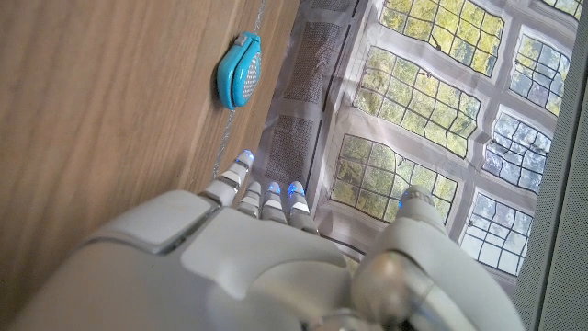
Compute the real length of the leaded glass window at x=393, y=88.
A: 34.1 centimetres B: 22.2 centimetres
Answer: A
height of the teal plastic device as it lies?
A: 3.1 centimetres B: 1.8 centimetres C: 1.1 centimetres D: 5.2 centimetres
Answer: A
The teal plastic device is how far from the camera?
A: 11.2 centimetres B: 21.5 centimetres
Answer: B
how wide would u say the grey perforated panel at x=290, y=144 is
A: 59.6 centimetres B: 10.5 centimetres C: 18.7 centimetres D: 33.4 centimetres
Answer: B
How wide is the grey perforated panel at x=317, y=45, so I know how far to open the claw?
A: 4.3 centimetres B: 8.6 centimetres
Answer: B
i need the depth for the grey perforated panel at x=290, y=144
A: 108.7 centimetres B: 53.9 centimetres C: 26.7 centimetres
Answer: B
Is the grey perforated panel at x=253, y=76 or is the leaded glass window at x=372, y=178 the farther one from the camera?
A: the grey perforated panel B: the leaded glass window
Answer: B
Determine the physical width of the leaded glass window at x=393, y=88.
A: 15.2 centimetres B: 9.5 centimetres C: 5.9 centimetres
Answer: A
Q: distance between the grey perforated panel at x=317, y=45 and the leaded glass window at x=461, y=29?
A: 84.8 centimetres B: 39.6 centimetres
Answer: B
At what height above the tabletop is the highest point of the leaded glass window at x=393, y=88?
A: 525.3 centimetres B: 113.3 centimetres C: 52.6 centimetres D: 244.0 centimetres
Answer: C
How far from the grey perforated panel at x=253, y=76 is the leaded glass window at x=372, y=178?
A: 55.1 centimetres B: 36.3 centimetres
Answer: B
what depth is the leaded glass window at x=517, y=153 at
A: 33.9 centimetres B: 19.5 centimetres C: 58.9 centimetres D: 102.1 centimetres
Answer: C
